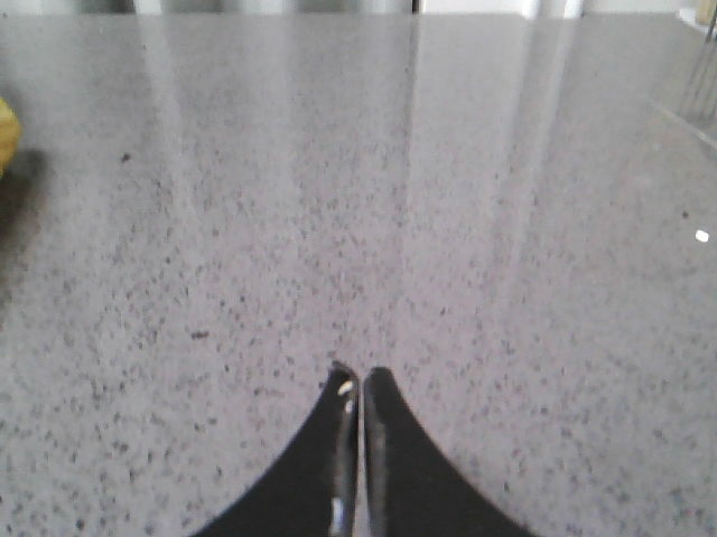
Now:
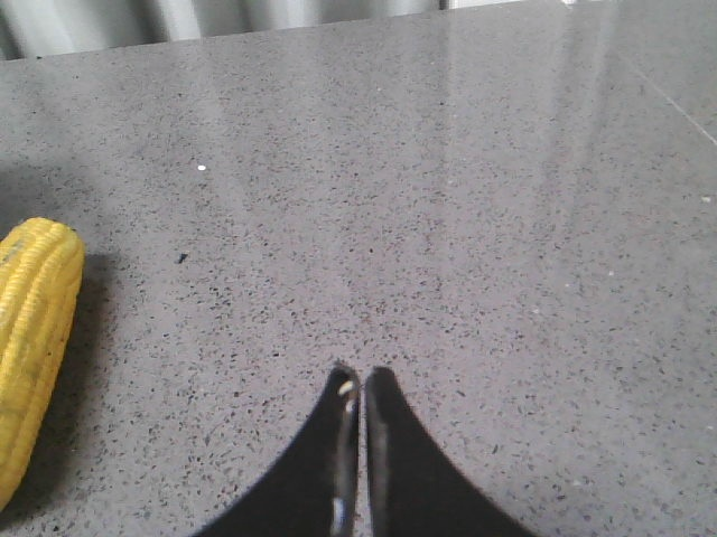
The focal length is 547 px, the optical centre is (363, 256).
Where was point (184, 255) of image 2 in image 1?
[127, 156]
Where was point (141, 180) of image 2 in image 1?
[92, 102]
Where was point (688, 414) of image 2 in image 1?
[639, 294]
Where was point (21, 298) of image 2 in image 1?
out of view
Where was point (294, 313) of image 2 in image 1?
[239, 204]
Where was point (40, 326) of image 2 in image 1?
out of view
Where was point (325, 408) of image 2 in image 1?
on the gripper
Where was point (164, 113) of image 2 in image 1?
[126, 59]
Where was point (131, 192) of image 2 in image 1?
[80, 109]
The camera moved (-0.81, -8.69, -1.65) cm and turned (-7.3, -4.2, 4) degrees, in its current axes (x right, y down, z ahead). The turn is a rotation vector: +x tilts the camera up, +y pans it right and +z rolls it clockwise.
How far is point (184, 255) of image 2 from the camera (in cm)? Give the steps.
Same point in image 1: (127, 156)
Lens distortion: small
With the camera's turn undone = (127, 156) rotated by (7.3, 4.2, -4) degrees = (158, 102)
Disparity in y = 102 - 255 = -153 px
Pixels from centre = 102 - 256 = -154 px
Depth = (focal length * move down - pixels from centre * move ahead) / disparity = (547 * (-8.69) - (-154) * (-1.65)) / (-153) = (-4753.43 - 254.1) / (-153) = -5007.53 / (-153) = 32.7 cm
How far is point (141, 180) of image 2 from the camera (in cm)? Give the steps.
Same point in image 1: (92, 102)
Lens distortion: small
With the camera's turn undone = (92, 102) rotated by (7.3, 4.2, -4) degrees = (118, 49)
Disparity in y = 49 - 180 = -131 px
Pixels from centre = 49 - 256 = -207 px
Depth = (focal length * move down - pixels from centre * move ahead) / disparity = (547 * (-8.69) - (-207) * (-1.65)) / (-131) = (-4753.43 - 341.55) / (-131) = -5094.98 / (-131) = 38.9 cm
